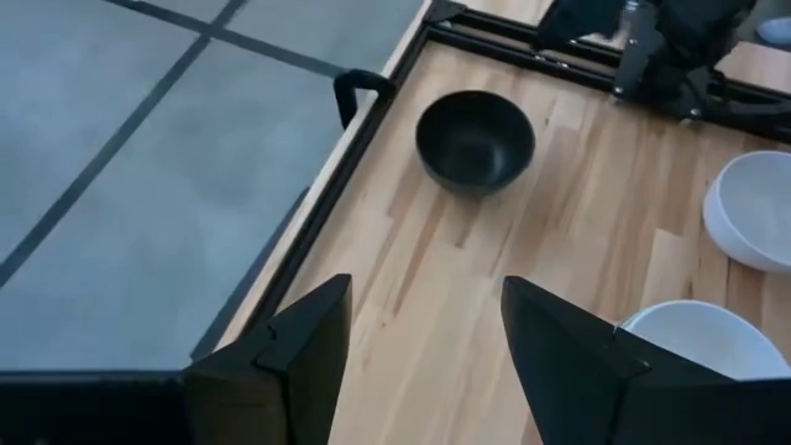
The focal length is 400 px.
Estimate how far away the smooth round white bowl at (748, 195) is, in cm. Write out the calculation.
Actual span ~ 13.7 cm
Edges: (747, 153), (747, 265)
Apparent span = 265 - 153 = 112 px
Distance from the camera = focal length * actual span / apparent span = 400 * 13.7 / 112 = 48.9 cm
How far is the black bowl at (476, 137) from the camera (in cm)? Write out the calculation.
Actual span ~ 15.0 cm
Edges: (417, 142), (534, 142)
Apparent span = 534 - 417 = 117 px
Distance from the camera = focal length * actual span / apparent span = 400 * 15.0 / 117 = 51.3 cm
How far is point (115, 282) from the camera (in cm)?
143.7
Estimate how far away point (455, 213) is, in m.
0.55
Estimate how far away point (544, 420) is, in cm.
8.3
